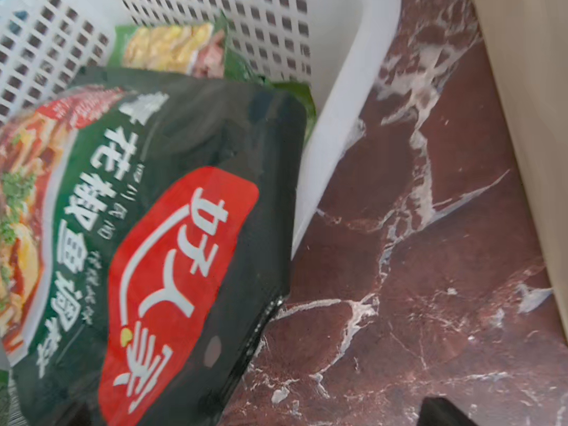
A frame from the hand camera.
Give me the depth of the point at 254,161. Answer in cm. approx. 13.4 cm
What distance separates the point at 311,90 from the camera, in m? approx. 0.227 m
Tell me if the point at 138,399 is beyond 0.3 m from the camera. no
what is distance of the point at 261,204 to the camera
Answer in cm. approx. 13.1 cm
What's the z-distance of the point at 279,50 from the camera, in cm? approx. 21.5 cm
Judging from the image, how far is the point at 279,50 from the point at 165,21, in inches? approx. 3.9 in
